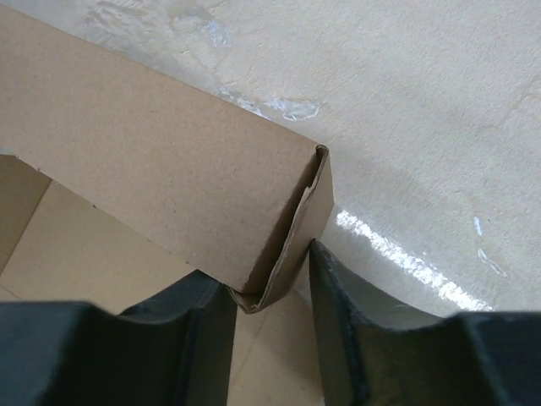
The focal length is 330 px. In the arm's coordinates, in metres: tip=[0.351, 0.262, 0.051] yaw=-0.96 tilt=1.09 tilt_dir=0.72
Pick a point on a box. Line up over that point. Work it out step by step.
Box: at (228, 189)
Going straight down, the gripper lands at: (274, 248)
Gap right in the picture ~ -0.002 m
Gap up in the picture ~ 0.014 m
Picture right, in the arm's axes = (cos(yaw), sin(yaw)) = (cos(-0.96), sin(-0.96)) = (0.574, -0.819)
Picture up, in the arm's axes = (-sin(yaw), cos(yaw)) = (0.819, 0.574)
Move = gap right * picture right + gap up * picture up = -0.002 * (0.574, -0.819) + 0.014 * (0.819, 0.574) = (0.010, 0.010) m
Target = tip + move = (0.351, 0.262) + (0.010, 0.010) = (0.361, 0.272) m
Distance to move = sqrt(0.010**2 + 0.010**2) = 0.014 m
Lined up before moving (within 0.02 m)? 0.014 < 0.02, so yes
